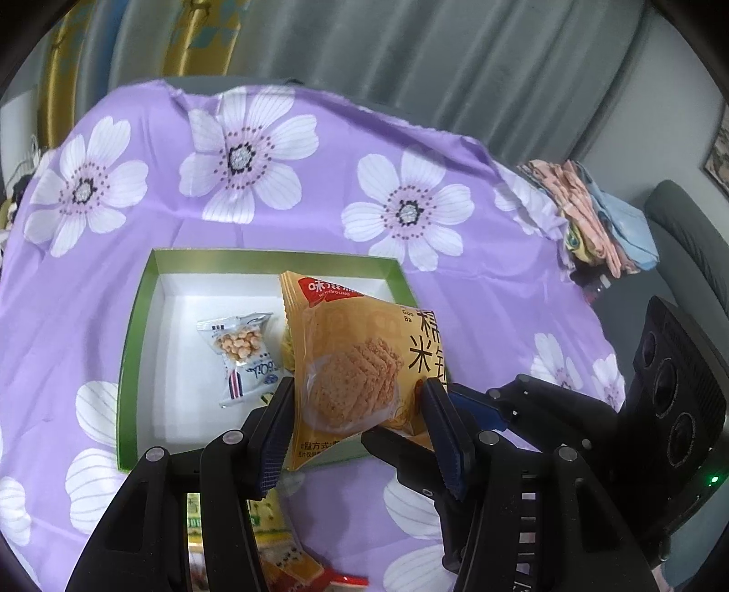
Estimate the real-world distance between the green box located at (137, 319) and the orange rice-cracker packet located at (360, 364). Give it in cm. Tell me briefly.
About 19.9 cm.
Which is nearest the camera out of pixel (400, 108) and the green box located at (137, 319)? Reply in plain English.
The green box located at (137, 319), by the look of it.
dist pixel (243, 138) to pixel (554, 354) (cm)? Answer in a sentence.
The distance is about 66.7 cm.
